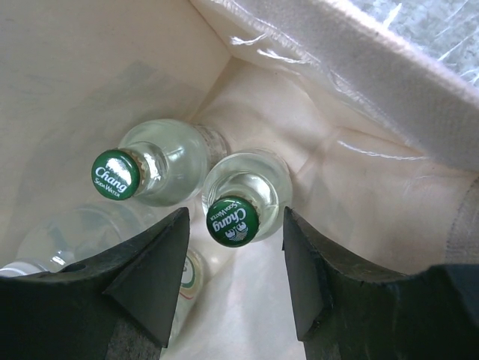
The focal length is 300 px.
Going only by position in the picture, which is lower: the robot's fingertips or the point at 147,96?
the robot's fingertips
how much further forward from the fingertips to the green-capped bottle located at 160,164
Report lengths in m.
0.04 m
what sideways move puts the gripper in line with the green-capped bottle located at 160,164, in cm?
left by 5 cm
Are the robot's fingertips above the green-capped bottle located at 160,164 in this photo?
no
